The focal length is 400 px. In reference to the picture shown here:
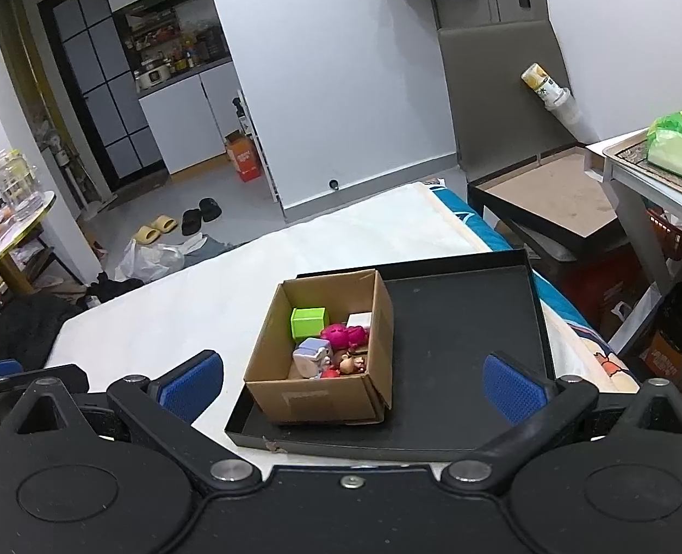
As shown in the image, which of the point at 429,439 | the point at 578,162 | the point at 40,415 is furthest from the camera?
the point at 578,162

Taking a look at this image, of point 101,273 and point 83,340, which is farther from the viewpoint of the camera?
point 101,273

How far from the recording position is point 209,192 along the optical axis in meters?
2.551

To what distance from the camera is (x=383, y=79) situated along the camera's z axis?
1.682m

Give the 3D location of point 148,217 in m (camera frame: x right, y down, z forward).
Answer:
(-1.317, -0.395, 2.533)

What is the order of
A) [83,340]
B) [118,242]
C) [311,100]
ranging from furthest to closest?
[118,242]
[311,100]
[83,340]

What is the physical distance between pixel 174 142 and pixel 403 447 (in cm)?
291.7

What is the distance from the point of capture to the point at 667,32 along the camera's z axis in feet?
1.754

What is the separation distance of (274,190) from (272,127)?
0.379 metres

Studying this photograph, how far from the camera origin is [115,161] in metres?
3.178

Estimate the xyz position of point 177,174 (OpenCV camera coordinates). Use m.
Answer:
(-1.281, -0.781, 2.903)

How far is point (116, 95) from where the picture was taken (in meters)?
2.849

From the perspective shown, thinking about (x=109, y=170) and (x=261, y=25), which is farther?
(x=109, y=170)

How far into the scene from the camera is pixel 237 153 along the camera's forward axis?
7.903 ft

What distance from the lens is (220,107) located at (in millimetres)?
2686

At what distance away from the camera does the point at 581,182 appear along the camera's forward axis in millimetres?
820

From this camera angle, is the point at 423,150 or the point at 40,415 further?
the point at 423,150

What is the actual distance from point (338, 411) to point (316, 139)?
1.546 m

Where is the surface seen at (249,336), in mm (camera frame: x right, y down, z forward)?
(-160, 105, 697)

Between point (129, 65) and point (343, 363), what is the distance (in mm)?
3330

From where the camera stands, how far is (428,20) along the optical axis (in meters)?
1.543

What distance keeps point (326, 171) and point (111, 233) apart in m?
1.694

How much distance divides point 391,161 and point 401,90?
364 millimetres
